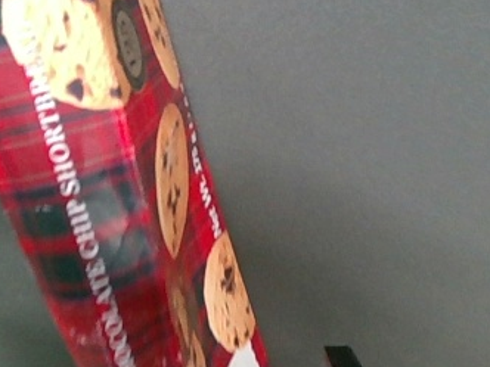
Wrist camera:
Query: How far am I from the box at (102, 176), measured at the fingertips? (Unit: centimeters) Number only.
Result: 6.1
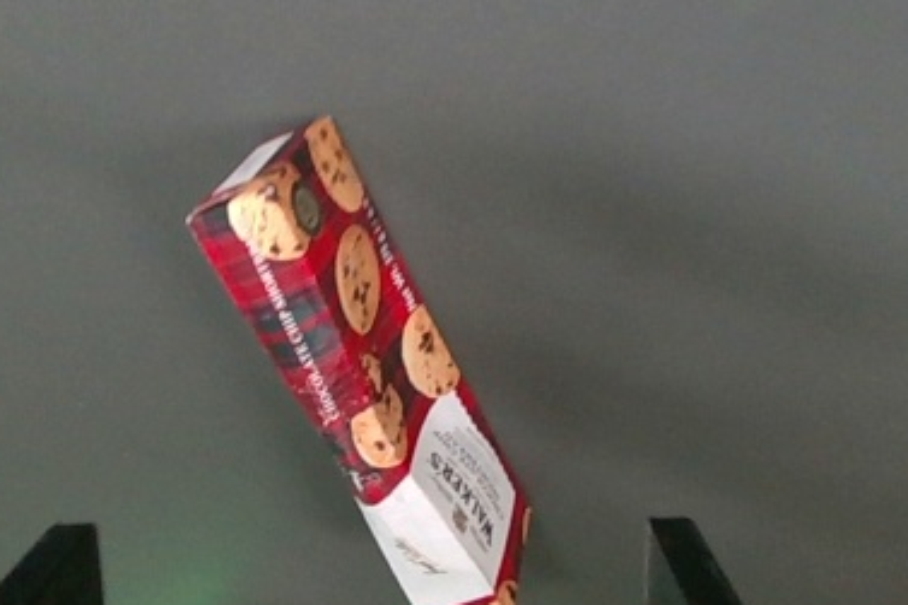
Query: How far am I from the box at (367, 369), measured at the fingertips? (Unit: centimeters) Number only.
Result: 24.2
